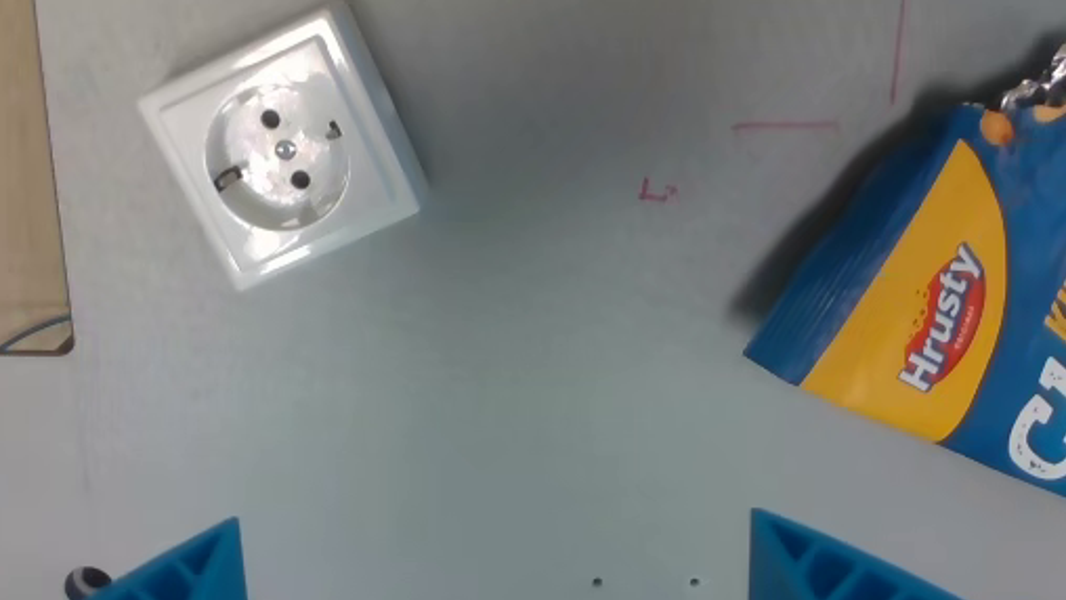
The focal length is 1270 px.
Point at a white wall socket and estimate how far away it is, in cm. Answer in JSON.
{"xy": [284, 145], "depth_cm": 38.1}
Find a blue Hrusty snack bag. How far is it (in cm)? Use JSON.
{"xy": [970, 309], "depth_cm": 40.3}
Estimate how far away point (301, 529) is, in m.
0.474
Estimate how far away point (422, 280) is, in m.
0.435
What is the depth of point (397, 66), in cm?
40.6
